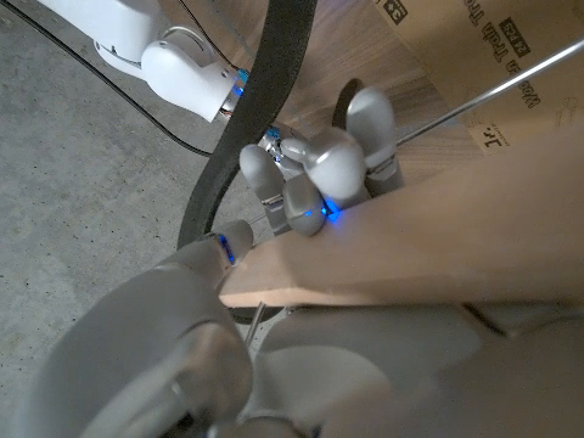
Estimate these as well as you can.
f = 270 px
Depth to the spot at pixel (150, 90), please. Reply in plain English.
The camera is separated from the spot at pixel (150, 90) by 71.2 centimeters.
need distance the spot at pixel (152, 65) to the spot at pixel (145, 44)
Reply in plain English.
The real-world distance between the spot at pixel (152, 65) and the spot at pixel (145, 44) is approximately 2.1 centimeters.
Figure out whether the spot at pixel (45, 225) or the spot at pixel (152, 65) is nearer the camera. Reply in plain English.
Looking at the spot at pixel (152, 65) and the spot at pixel (45, 225), the camera sits closer to the spot at pixel (152, 65).
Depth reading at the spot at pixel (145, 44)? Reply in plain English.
The photo places the spot at pixel (145, 44) at a depth of 34.9 centimeters.
